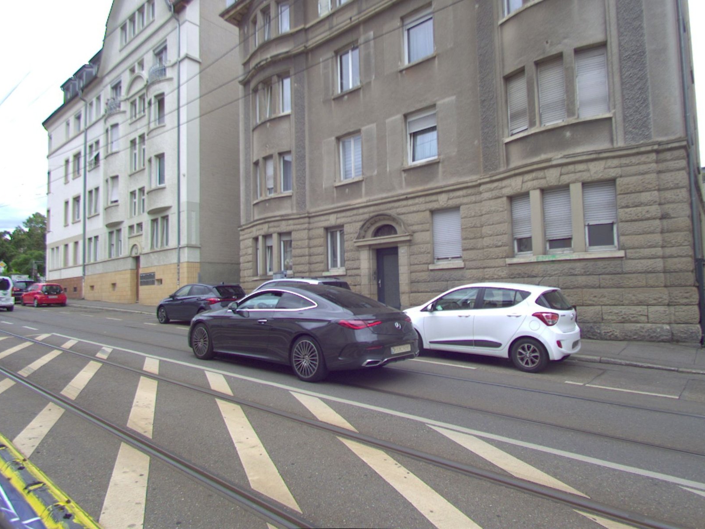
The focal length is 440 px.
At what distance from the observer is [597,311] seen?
10.2m

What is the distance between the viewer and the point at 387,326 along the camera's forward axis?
5.67m

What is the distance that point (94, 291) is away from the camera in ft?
97.6

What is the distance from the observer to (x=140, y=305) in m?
25.0

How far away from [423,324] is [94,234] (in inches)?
1226

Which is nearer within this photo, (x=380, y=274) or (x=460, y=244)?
(x=460, y=244)

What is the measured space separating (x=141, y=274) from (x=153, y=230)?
2588mm

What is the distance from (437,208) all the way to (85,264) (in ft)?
91.8

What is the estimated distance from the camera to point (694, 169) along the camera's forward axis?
1023cm

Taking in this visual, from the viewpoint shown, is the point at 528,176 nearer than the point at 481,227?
Yes

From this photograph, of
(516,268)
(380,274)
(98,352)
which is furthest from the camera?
(380,274)

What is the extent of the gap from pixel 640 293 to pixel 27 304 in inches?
1260

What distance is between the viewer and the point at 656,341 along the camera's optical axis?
381 inches

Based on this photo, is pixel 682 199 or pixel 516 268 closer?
pixel 682 199

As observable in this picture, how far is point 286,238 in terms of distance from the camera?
17.6 meters

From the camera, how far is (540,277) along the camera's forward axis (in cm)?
1099

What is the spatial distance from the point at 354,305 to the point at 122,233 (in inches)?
995

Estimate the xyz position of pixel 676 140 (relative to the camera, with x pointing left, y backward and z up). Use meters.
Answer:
(-7.02, -9.65, 2.60)

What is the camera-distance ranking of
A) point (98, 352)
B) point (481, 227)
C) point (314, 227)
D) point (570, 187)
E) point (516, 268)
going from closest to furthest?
point (98, 352) < point (570, 187) < point (516, 268) < point (481, 227) < point (314, 227)

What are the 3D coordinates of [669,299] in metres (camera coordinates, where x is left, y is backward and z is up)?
(-6.78, -9.54, -0.73)

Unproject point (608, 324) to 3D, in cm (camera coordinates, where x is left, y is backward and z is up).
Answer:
(-578, -1005, -132)

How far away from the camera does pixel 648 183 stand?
9858 millimetres

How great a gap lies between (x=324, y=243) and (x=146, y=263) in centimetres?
1349
